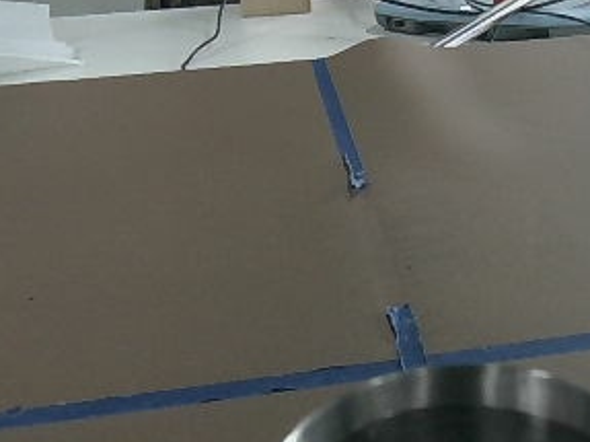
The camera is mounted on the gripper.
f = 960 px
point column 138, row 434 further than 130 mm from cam yes
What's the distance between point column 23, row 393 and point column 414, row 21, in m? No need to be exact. Roughly 0.88 m in a straight line.
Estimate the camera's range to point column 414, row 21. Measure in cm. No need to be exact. It's about 114 cm away.
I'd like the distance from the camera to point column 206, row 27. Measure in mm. I'd estimate 1260 mm.
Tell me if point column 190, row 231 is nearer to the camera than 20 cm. no
